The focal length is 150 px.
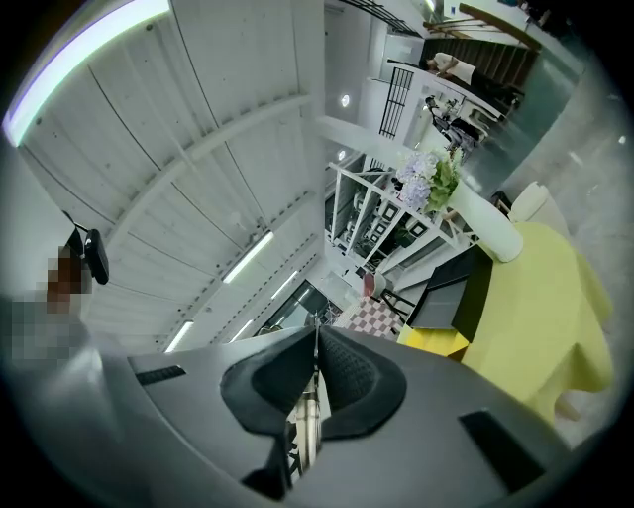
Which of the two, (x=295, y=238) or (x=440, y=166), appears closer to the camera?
(x=440, y=166)

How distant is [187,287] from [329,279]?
16.289 feet

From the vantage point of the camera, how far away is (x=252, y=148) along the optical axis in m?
1.705

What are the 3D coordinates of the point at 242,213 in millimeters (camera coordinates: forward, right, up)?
(2323, -1307, 657)

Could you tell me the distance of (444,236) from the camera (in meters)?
1.287

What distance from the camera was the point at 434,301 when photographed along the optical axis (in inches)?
15.72

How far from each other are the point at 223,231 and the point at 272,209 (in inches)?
42.03

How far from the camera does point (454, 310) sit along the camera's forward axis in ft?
0.934

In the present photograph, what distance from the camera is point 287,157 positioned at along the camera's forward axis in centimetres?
229.6

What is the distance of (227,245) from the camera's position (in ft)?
8.088

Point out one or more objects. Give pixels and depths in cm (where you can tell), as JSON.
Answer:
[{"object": "box", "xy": [435, 342], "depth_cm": 33.4}, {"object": "cloth", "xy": [535, 326]}]

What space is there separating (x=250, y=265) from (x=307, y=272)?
317.7 centimetres

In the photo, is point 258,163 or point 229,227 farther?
point 229,227

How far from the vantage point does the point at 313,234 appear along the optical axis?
5.299m

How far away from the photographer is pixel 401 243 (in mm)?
2129

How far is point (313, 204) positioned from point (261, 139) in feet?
7.332

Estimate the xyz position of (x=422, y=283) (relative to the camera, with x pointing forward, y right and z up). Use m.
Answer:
(2.359, 1.865, -0.554)
